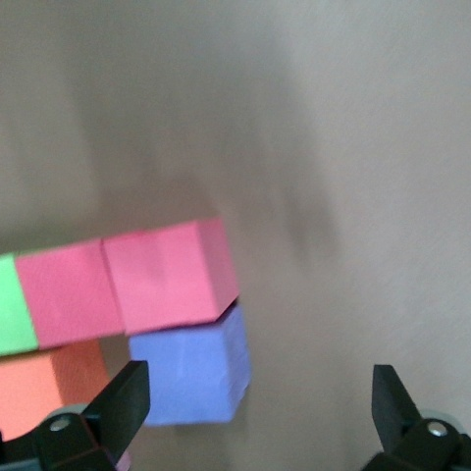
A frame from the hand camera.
Q1. Please identify whether the orange block @ <15, 390> or the pink cube @ <175, 279> is farther from the gripper's fingertips.
A1. orange block

Q2. Which horizontal direction in the frame leads the purple block @ <200, 362> to the orange block @ <15, 390>?
A2. left

Q3. If the camera-carrying gripper advances 30 millimetres, do the fingertips travel past the point even with the purple block @ <200, 362>?
A3. Nope.

